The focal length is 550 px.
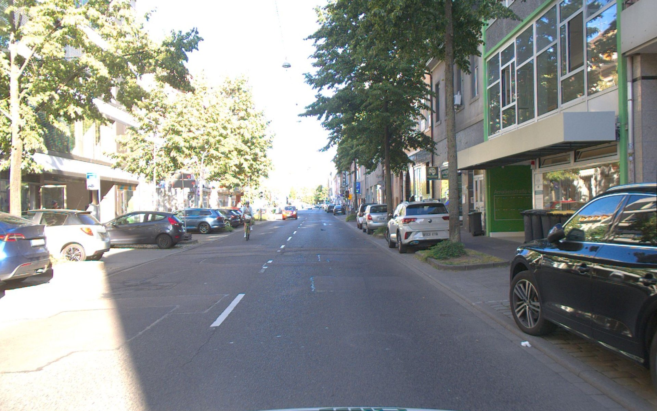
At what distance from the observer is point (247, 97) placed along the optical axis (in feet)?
150

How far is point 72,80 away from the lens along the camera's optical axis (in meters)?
15.0

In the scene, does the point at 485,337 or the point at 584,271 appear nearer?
the point at 584,271

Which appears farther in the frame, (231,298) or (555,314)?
(231,298)

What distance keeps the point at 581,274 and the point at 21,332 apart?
6.70 metres

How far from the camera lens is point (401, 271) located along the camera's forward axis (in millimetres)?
12563

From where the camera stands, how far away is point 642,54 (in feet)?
37.7

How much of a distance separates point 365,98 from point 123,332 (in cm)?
2136

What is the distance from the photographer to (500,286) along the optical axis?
9.69 metres

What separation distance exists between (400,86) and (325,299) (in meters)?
17.2

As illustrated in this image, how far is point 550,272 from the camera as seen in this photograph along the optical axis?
5.94 meters

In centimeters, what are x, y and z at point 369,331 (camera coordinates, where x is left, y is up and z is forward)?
(-43, -148, 665)

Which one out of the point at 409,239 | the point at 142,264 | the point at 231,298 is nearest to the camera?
the point at 231,298

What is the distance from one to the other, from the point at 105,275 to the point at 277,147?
3279 cm

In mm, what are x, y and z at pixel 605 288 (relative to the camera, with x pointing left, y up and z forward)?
(-2350, -711, 4779)

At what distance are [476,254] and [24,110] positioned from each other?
12.0m

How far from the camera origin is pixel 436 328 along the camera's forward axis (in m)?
6.86

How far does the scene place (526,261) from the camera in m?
6.81

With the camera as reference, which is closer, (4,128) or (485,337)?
(485,337)

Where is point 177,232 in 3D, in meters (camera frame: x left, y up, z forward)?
(6.22, -1.15, 21.98)

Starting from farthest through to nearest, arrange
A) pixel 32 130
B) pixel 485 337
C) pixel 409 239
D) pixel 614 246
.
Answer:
1. pixel 409 239
2. pixel 32 130
3. pixel 485 337
4. pixel 614 246

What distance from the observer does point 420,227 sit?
16694mm

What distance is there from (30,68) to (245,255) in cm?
764
